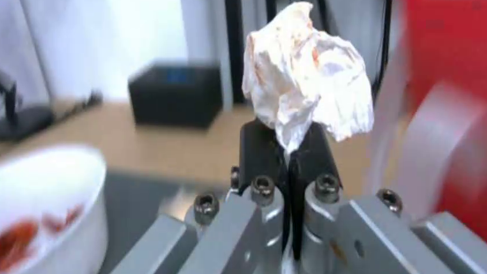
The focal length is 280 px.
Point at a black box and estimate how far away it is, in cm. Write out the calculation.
Location: (170, 95)
Edges: (130, 94), (221, 97)
Size in the image = sqrt((221 - 130)^2 + (97 - 94)^2) = 91 px
Actual size ≈ 22.2 cm
Distance from the camera = focal length * actual size / size in the image = 280 * 22.2 / 91 = 68.3 cm
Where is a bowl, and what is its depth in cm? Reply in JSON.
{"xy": [51, 180], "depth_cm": 46.4}
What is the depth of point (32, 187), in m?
0.456
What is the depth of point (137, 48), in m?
0.807
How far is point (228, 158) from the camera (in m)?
0.594
